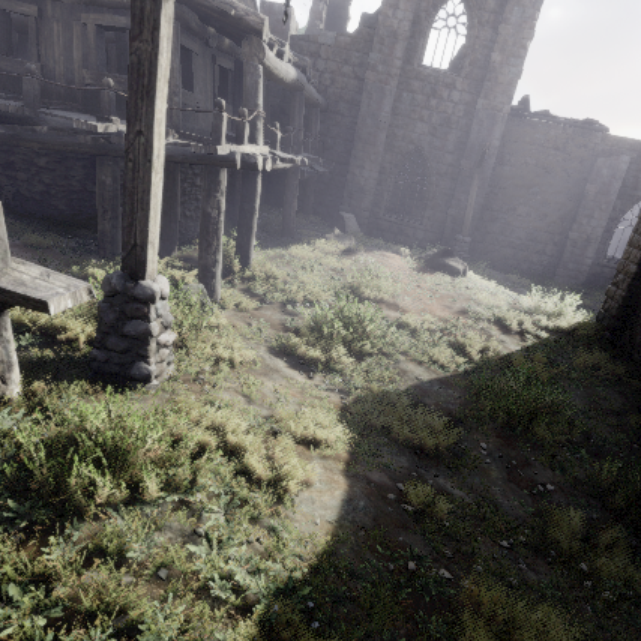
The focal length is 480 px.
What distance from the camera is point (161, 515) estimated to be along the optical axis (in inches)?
143

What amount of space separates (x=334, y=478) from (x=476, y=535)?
1.50 m

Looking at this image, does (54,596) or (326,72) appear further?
(326,72)

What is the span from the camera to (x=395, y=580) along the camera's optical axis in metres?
3.63

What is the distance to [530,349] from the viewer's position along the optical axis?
10.2 metres

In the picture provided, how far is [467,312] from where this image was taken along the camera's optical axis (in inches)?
468

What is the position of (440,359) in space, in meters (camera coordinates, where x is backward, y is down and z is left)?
(-9.16, 0.78, -2.32)

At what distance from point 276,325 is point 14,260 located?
18.6ft

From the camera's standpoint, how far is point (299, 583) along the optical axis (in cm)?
334

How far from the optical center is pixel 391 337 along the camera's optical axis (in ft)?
30.4

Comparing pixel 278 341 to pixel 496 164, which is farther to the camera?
pixel 496 164

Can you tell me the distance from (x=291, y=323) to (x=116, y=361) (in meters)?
4.68

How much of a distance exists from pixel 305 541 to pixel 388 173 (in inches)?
775

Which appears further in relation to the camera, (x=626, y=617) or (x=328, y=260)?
(x=328, y=260)

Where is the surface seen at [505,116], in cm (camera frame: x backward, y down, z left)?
(-1997, -826, -756)

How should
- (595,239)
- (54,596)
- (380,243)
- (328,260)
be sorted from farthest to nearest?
(595,239)
(380,243)
(328,260)
(54,596)

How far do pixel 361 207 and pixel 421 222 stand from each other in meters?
2.83

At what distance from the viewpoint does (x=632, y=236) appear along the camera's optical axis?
11.8 meters

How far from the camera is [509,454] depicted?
22.5 feet

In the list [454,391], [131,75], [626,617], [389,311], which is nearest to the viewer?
[626,617]

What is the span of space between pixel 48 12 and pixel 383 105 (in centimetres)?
1273

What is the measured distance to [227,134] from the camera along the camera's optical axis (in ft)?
44.9

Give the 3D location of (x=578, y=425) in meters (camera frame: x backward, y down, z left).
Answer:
(-7.94, 1.80, -4.38)
